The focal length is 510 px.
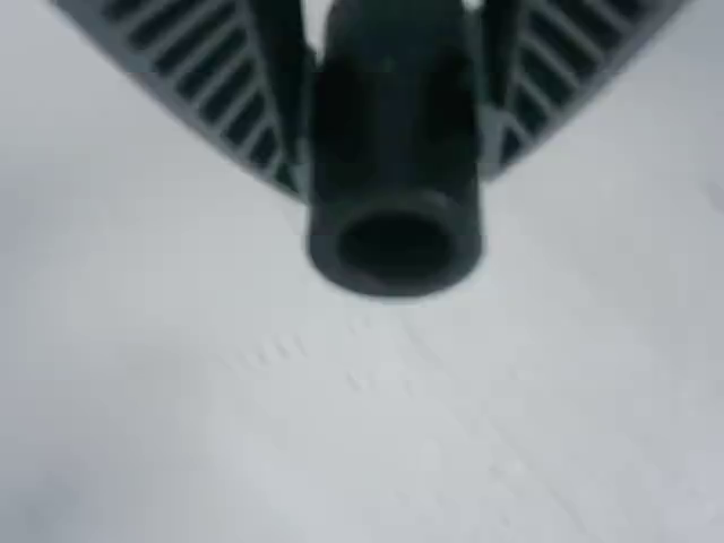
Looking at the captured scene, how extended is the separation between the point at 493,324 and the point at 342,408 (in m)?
0.08

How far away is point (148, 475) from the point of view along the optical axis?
0.26m

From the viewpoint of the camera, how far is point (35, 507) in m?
0.27

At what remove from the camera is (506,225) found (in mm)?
194

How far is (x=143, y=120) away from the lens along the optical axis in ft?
0.59

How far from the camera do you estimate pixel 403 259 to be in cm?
9.0

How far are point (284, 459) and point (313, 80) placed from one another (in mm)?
208

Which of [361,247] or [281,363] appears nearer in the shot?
[361,247]

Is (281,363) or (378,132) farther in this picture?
(281,363)

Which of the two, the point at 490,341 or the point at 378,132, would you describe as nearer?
the point at 378,132

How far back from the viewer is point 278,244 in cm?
19.9

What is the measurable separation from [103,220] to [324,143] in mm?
145

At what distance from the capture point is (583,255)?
198 mm

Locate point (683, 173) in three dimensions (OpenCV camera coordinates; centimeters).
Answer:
(11.6, -3.2, 18.2)

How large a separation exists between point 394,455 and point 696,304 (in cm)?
14.6

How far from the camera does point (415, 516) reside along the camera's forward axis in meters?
0.27

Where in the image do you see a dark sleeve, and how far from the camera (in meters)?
(397,243), 0.091 meters

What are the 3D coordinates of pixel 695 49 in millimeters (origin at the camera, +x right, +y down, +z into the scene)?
(108, -68, 163)
